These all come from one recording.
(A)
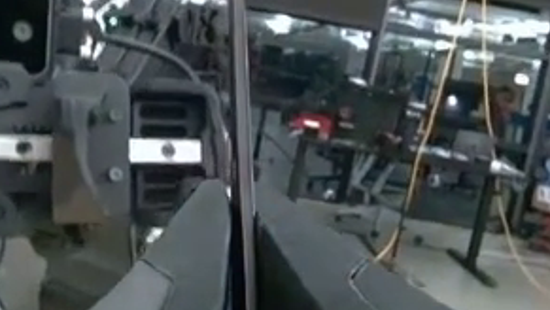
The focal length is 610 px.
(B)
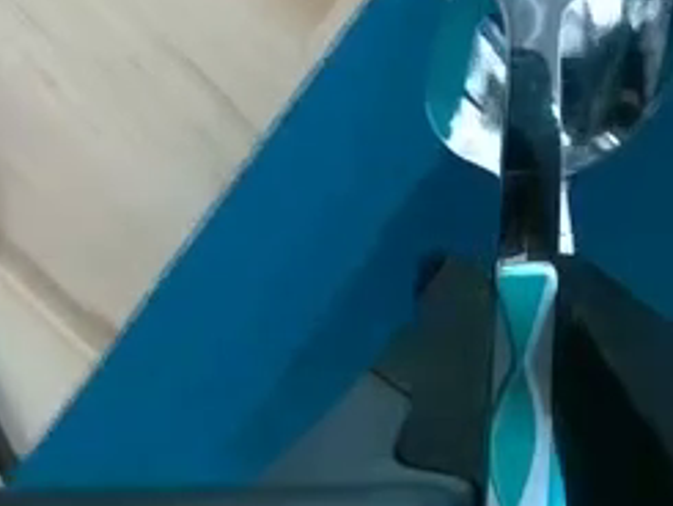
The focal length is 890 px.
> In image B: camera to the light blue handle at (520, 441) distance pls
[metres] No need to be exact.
0.1 meters
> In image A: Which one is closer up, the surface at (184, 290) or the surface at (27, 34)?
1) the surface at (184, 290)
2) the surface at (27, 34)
1
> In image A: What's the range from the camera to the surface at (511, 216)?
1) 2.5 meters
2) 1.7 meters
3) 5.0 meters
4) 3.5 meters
3
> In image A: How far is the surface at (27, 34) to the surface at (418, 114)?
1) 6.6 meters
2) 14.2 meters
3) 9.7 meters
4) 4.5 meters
4
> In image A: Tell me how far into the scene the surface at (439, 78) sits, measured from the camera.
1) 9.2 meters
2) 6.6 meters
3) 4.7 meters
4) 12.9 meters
3
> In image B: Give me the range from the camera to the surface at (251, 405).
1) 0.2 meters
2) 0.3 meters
1
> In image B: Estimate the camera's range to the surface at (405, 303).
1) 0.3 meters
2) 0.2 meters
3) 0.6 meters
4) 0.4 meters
2
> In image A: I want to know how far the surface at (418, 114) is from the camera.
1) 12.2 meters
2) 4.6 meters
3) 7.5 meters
2
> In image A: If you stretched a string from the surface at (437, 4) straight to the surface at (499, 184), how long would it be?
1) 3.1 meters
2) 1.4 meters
2
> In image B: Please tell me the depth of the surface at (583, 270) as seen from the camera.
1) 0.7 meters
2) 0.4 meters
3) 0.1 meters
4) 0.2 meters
3
